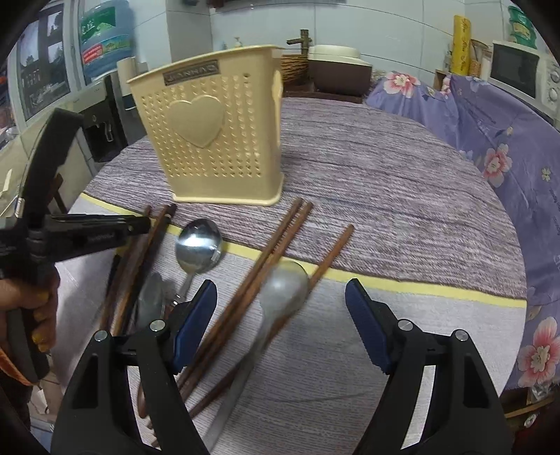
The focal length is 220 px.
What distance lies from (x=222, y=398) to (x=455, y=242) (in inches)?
9.73

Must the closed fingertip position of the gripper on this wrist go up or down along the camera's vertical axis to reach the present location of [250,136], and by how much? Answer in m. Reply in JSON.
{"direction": "up", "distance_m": 0.111}

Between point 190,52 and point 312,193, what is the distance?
1.081 meters

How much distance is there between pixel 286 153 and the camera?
301 mm

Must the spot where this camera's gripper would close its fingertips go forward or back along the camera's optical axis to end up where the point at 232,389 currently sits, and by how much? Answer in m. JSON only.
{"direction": "back", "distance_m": 0.025}

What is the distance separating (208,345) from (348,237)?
0.469 feet

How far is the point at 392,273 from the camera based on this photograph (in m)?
0.158

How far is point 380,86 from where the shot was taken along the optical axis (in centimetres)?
59.1

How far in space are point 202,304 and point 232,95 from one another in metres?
0.146

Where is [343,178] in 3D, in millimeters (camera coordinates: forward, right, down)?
(253, 77, -58)

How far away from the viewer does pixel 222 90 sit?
138mm

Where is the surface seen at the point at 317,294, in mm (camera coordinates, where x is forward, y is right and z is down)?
(152, 27, 51)

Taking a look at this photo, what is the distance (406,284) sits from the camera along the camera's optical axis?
0.486ft

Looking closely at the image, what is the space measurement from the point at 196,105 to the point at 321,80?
2.152 feet

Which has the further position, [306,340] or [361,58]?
[361,58]

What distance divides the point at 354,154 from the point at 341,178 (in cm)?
7.3

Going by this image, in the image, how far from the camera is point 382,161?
0.920 ft

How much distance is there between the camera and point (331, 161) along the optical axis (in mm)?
281

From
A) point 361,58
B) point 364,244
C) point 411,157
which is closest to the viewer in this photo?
point 364,244

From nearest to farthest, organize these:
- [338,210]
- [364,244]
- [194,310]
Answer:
1. [194,310]
2. [364,244]
3. [338,210]

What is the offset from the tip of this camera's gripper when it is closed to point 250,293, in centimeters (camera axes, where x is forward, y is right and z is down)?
(2.2, -2.3, 1.3)

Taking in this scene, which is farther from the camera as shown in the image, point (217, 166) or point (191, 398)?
point (217, 166)

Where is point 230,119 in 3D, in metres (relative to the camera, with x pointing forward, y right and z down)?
(0.159, -0.041, -0.088)

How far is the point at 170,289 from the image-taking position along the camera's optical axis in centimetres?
15.8

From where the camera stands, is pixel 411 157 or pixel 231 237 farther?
pixel 411 157

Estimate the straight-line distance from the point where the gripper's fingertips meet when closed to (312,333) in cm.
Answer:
4.1

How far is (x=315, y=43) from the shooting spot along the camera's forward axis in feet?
2.691
